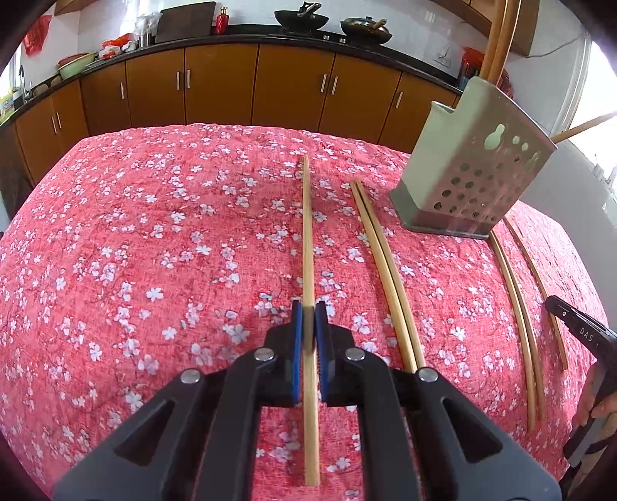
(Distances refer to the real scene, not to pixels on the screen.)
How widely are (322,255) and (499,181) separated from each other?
0.574 ft

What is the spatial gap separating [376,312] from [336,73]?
1265mm

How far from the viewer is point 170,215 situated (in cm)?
16.0

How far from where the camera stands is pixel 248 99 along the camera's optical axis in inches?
40.86

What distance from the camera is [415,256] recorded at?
0.179 m

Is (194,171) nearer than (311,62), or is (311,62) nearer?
(194,171)

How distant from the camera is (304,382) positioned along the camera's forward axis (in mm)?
105

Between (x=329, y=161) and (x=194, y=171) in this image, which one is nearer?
(x=194, y=171)

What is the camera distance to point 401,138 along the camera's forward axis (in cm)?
129.0

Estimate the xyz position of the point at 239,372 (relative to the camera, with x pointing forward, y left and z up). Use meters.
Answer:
(0.067, 0.022, -0.039)

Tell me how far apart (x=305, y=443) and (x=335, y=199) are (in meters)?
0.182

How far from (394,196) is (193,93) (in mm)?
1276

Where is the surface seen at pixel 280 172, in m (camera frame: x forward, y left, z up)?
(0.216, 0.026, 0.076)

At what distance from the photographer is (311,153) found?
0.249 m

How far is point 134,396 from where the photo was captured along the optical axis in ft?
0.262

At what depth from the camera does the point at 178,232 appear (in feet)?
0.495

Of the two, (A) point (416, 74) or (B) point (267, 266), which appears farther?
(A) point (416, 74)
